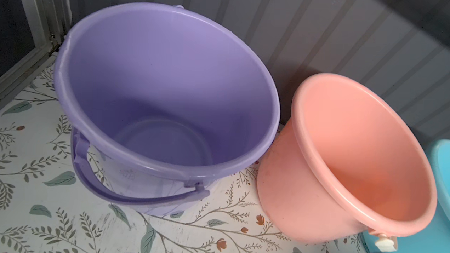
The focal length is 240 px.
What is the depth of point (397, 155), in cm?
35.8
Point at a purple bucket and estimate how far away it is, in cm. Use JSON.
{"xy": [167, 92], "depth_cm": 35.9}
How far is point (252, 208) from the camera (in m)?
0.39
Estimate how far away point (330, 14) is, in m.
0.37
